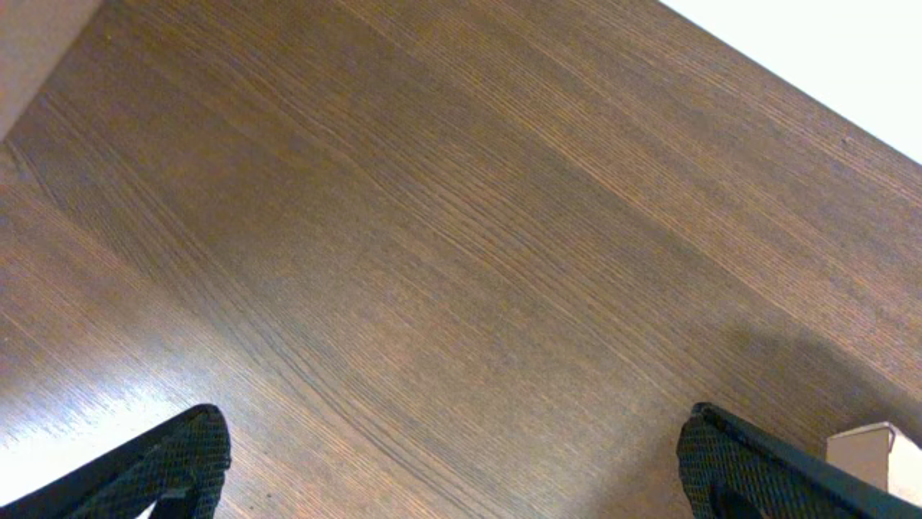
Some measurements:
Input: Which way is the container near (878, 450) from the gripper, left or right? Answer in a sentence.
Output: For alignment with the container near (878, 450), the direction of travel is right.
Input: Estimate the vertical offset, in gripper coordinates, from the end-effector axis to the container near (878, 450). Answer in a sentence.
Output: In the end effector's frame, the vertical correction needed to align with the container near (878, 450) is 18.1 centimeters down.
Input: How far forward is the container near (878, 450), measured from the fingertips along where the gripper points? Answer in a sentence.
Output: The forward offset of the container near (878, 450) from the gripper's fingertips along the tool axis is 15.6 centimeters.
